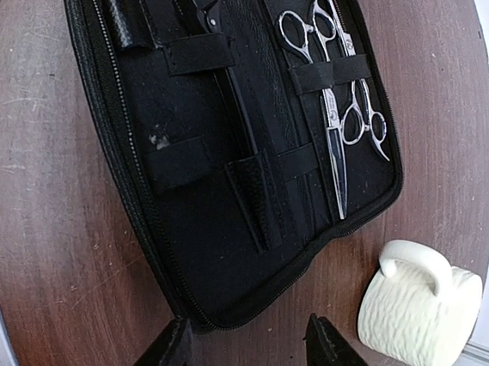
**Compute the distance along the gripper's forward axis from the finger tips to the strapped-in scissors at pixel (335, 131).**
0.120m

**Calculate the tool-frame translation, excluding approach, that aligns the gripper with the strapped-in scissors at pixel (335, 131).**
0.058m to the right / 0.040m up

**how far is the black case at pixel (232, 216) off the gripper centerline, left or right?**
0.009m to the left

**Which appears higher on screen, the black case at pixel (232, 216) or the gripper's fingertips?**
the black case at pixel (232, 216)

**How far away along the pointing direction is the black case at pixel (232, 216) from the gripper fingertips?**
0.071m

